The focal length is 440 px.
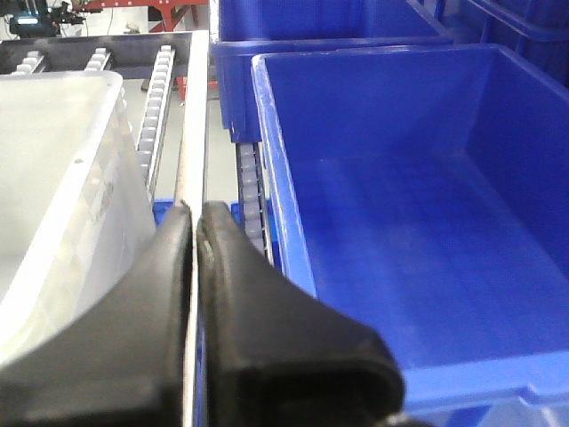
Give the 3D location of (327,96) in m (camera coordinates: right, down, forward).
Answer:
(0.059, -0.138, 0.595)

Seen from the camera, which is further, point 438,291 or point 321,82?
point 321,82

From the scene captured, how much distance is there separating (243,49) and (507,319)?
459 millimetres

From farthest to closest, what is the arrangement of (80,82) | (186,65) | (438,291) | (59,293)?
(186,65)
(438,291)
(80,82)
(59,293)

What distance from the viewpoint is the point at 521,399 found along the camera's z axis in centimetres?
22.2

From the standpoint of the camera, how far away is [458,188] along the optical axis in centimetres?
60.0

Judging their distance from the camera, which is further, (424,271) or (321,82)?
(321,82)

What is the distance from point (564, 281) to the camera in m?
0.463

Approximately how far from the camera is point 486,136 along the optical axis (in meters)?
0.603

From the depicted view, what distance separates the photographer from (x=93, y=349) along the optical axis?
6.1 cm

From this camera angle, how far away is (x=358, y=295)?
0.454 metres

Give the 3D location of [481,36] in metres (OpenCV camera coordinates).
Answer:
(0.306, -0.252, 0.690)

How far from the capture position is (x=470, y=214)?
55.5 centimetres

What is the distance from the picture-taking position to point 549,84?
48.8 cm

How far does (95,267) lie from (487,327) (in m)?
0.351

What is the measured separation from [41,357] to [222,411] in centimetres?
2.6

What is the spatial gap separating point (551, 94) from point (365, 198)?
237 millimetres

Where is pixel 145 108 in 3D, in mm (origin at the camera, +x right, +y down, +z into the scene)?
(-255, -165, 812)

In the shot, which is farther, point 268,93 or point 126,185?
point 268,93

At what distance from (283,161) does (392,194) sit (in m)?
0.243

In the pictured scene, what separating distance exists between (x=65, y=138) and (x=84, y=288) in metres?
0.214

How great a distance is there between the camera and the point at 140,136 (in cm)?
71.5

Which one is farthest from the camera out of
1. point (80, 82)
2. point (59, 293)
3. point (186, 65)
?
point (186, 65)
